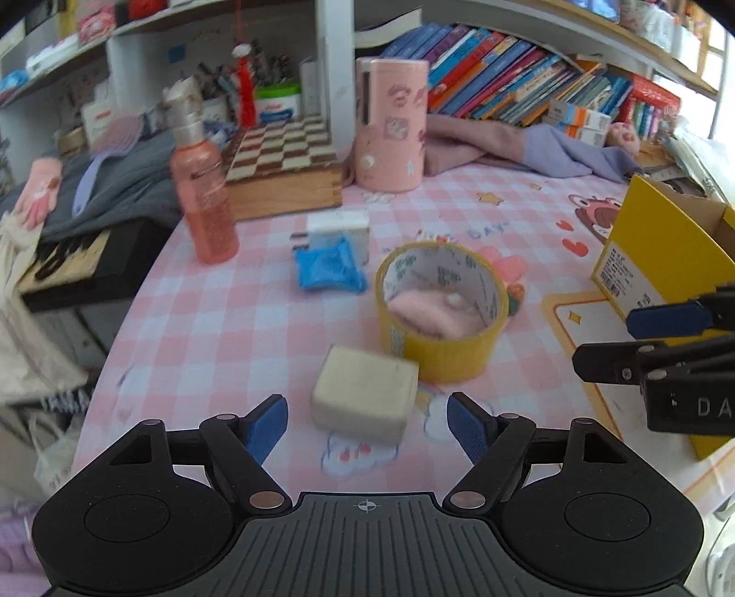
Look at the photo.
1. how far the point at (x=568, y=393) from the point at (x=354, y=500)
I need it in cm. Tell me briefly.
19.9 cm or so.
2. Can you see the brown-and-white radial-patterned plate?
Nope.
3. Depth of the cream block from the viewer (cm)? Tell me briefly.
17.2 cm.
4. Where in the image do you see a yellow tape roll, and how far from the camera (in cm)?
(x=440, y=312), 21.7 cm
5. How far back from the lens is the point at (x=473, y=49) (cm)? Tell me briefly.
Somewhere near 45.4 cm.
